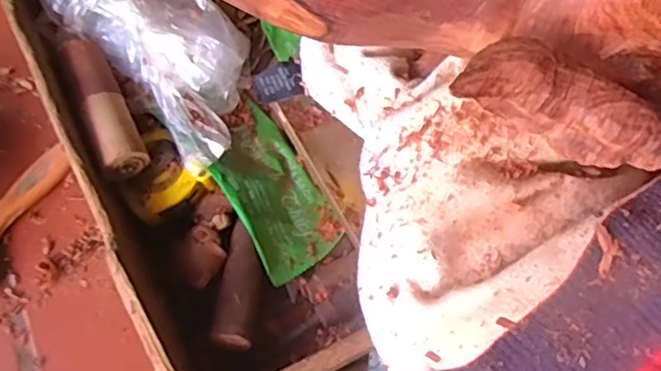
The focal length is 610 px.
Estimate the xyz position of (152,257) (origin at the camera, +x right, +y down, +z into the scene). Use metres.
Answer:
(-0.111, 0.045, 0.380)

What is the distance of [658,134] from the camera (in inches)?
7.52

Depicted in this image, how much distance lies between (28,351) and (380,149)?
290 mm

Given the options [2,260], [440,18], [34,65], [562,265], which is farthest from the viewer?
[2,260]

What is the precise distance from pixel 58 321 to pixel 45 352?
2.1 cm

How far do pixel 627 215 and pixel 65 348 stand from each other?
35.3cm

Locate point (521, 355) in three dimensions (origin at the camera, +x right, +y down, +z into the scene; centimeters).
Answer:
(8.2, 7.3, 26.1)

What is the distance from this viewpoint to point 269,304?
0.381 metres

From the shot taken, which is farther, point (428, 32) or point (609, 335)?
point (609, 335)

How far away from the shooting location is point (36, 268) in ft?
1.404

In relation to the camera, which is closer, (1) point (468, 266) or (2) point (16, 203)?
(1) point (468, 266)

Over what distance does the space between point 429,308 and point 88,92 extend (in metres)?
0.247

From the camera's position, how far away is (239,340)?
1.121 ft

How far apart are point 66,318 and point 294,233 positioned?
171 mm

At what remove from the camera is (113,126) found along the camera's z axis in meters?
0.363

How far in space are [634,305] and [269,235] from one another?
0.209 metres

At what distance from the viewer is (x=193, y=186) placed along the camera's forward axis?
0.381 metres

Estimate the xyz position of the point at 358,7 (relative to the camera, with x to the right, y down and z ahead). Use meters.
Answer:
(0.009, -0.060, 0.205)

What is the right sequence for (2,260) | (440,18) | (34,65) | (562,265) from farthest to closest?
(2,260) → (34,65) → (562,265) → (440,18)

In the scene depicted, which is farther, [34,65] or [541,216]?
[34,65]

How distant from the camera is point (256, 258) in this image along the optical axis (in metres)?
0.368

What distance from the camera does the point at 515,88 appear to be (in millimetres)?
174

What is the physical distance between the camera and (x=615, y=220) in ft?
0.852
